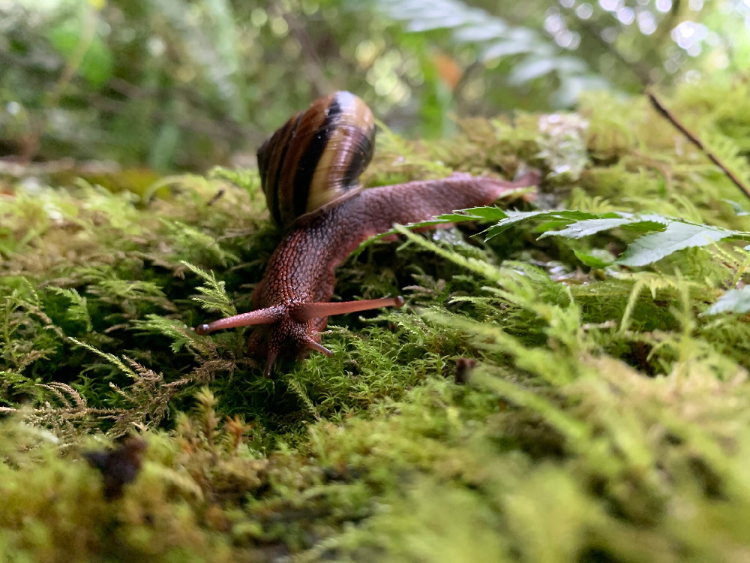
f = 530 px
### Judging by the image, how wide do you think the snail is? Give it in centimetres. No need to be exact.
~3 cm.

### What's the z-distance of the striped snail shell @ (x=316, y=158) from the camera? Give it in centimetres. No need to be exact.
~9 cm.

